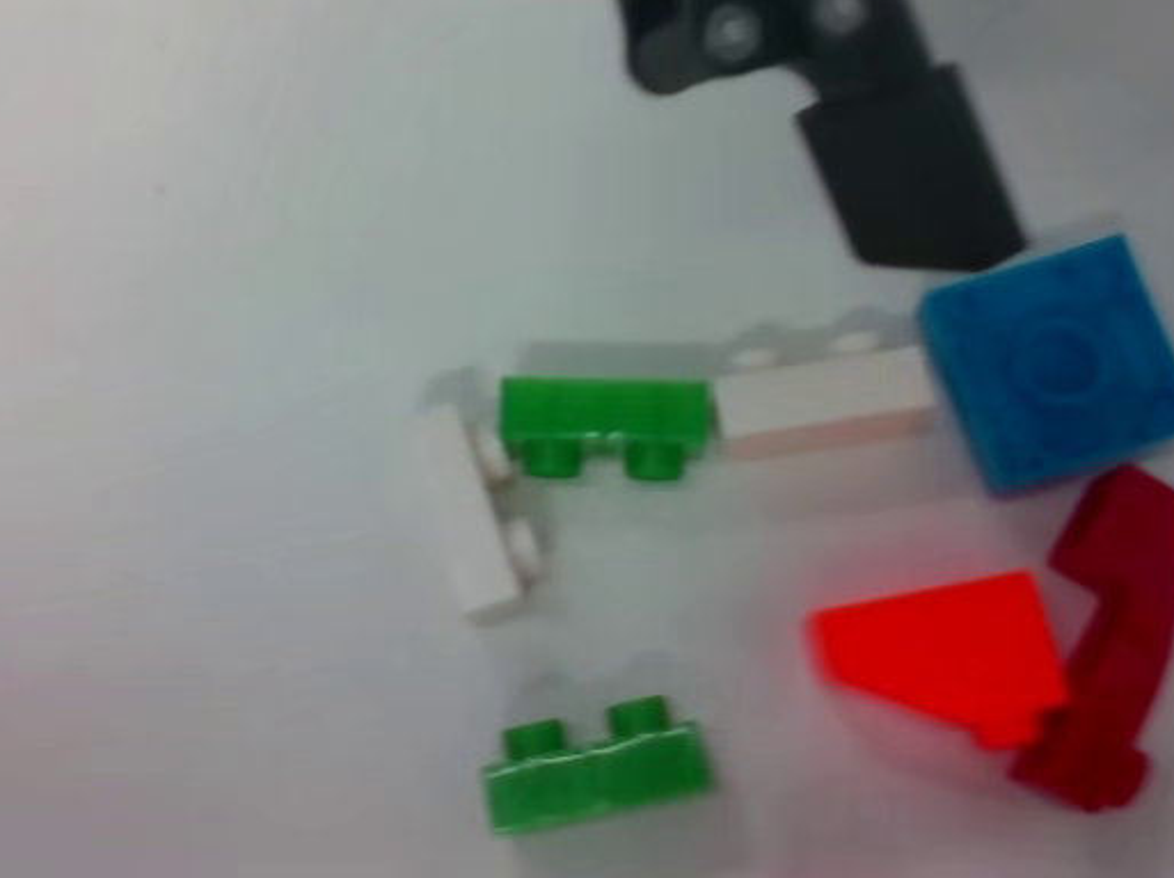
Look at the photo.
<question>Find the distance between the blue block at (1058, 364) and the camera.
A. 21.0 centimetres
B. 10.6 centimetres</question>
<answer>A.</answer>
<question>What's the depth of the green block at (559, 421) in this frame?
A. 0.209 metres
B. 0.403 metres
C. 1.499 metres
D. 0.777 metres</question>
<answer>A.</answer>
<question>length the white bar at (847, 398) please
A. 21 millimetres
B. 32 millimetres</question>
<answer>B.</answer>
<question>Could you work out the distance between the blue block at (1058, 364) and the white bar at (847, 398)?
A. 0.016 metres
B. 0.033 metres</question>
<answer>B.</answer>
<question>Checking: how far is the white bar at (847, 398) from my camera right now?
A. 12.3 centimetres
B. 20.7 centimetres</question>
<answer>B.</answer>
